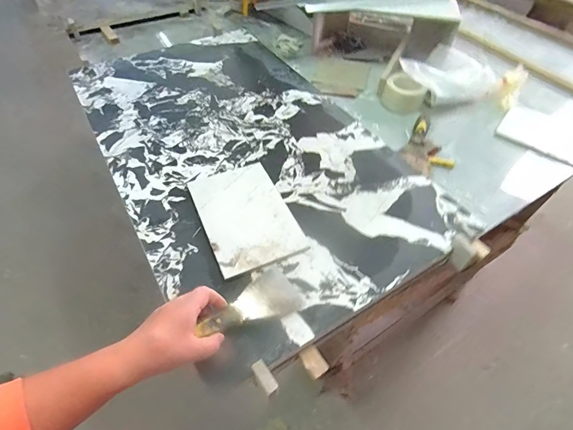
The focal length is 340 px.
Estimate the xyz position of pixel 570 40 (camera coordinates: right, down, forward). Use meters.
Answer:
(0.951, -0.583, 1.138)

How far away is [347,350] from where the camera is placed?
1.074 m

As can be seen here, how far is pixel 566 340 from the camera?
4.262ft

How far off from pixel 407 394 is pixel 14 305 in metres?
2.182

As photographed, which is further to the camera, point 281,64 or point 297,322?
point 281,64

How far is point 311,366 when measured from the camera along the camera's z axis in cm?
47.5

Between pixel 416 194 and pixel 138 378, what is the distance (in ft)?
1.784

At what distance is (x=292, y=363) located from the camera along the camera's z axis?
4.117 ft

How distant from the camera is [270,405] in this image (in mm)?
1197

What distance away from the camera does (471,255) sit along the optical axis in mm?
556

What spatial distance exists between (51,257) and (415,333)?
2.132 m

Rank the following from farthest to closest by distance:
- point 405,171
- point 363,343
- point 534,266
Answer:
point 534,266
point 363,343
point 405,171

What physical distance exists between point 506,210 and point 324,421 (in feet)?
3.110

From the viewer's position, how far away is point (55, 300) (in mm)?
2187

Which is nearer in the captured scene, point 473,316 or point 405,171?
point 405,171

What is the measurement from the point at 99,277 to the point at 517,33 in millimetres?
2594

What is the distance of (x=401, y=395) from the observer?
1239 millimetres

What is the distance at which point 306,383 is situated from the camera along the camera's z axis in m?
1.225

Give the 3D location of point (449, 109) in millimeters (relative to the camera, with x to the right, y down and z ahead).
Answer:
(421, -273, 880)

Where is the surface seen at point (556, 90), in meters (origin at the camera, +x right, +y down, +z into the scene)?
(0.756, -0.349, 0.952)

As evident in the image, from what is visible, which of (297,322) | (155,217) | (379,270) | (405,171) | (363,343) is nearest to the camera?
(297,322)

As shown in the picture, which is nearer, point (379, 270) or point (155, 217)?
point (379, 270)

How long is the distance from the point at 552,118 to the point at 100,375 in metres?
1.106
